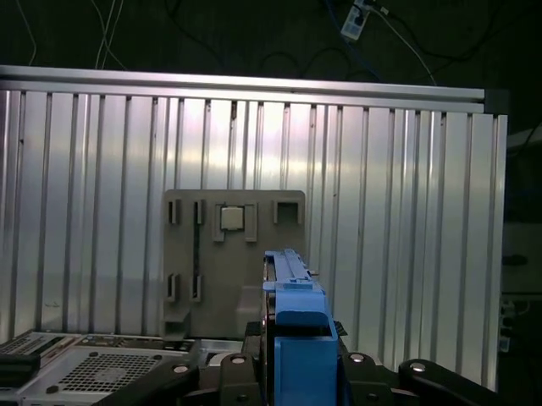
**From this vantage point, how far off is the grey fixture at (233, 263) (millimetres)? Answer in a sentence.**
The depth of the grey fixture at (233, 263) is 493 mm.

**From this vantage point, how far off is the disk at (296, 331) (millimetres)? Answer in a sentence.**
The depth of the disk at (296, 331) is 124 mm.

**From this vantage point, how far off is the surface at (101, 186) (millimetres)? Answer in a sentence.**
The depth of the surface at (101, 186) is 501 mm.

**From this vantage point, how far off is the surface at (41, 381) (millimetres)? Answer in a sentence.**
The depth of the surface at (41, 381) is 355 mm.

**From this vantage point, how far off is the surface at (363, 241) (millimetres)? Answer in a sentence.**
The depth of the surface at (363, 241) is 505 mm.

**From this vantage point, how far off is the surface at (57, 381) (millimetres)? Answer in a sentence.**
The depth of the surface at (57, 381) is 357 mm.

